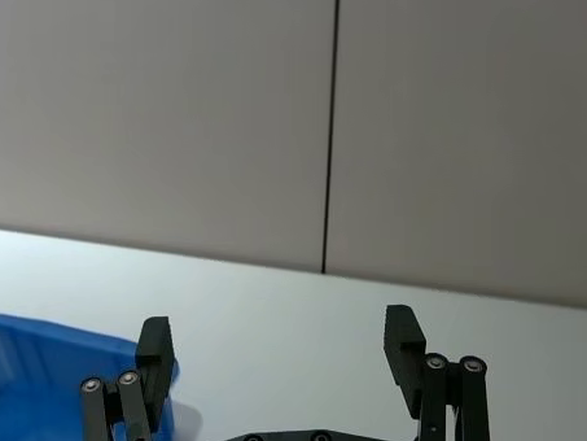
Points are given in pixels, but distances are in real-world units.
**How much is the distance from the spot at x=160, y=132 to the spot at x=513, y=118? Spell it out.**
three hundred forty millimetres

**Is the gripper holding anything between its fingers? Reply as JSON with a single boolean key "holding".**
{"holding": false}

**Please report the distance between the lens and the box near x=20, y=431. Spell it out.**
three hundred ninety-seven millimetres

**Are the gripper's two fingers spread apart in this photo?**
Yes, they're apart.

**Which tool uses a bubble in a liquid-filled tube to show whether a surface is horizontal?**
A spirit level

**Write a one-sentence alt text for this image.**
An open black gripper over a white surface, with part of a blue plastic container at the left and a pale panelled wall behind.

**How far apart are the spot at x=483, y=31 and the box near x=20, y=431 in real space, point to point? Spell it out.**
four hundred ninety-one millimetres

